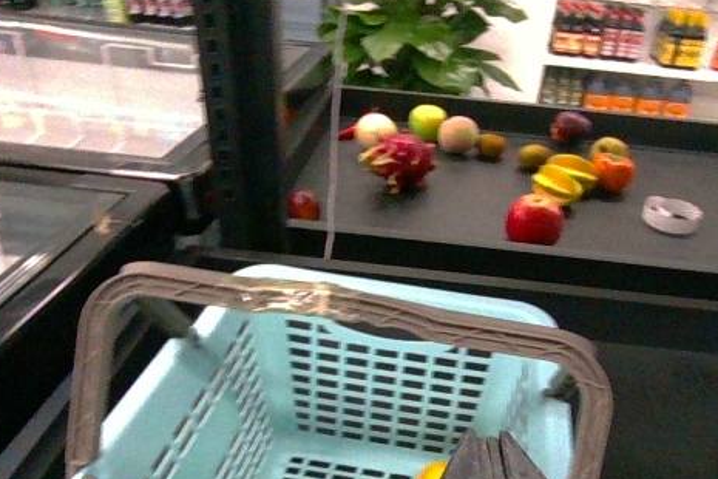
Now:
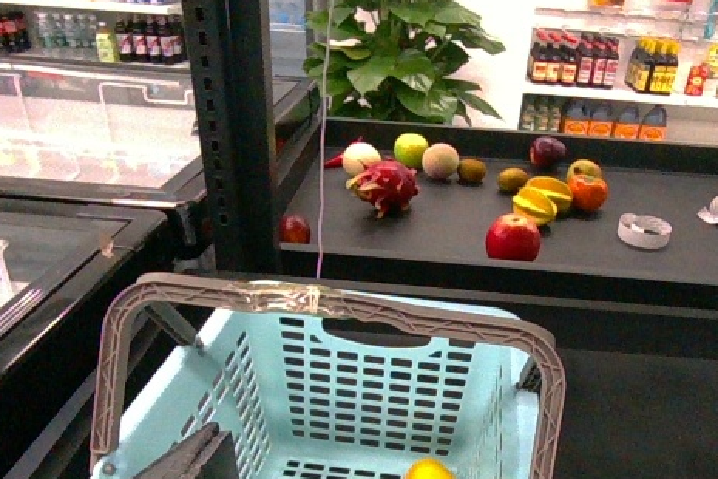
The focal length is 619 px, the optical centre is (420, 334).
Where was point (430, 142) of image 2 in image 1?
[447, 115]
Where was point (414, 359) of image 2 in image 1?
[430, 354]
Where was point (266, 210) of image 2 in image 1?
[273, 185]
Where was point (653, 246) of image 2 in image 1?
[682, 232]
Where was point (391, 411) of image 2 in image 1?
[403, 408]
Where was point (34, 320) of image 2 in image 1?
[20, 301]
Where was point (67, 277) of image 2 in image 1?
[58, 254]
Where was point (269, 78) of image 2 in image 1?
[279, 42]
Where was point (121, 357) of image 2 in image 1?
[103, 356]
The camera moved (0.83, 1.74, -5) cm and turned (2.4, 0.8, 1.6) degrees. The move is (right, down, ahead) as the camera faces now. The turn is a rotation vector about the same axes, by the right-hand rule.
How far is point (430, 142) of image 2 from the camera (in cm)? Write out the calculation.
Same point in image 1: (447, 115)
Lens distortion: small
Corrected for the turn = (447, 115) rotated by (-2.4, -0.8, -1.6) degrees = (432, 143)
Shift in x = 432 − 430 = 2 px, too small to triangulate
Depth by eye ≈ 153.9 cm
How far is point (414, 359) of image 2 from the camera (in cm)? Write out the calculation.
Same point in image 1: (430, 354)
Lens distortion: small
Corrected for the turn = (430, 354) rotated by (-2.4, -0.8, -1.6) degrees = (422, 380)
Shift in y = 380 − 359 = 21 px
Pixels from centre = 380 − 334 = 46 px
Depth = (focal length × move down − pixels from centre × move ahead) / shift = (619 × 1.74 − 46 × (-5)) / 21 = (1077.06 − (-230)) / 21 = 1307.06 / 21 = 62.2 cm
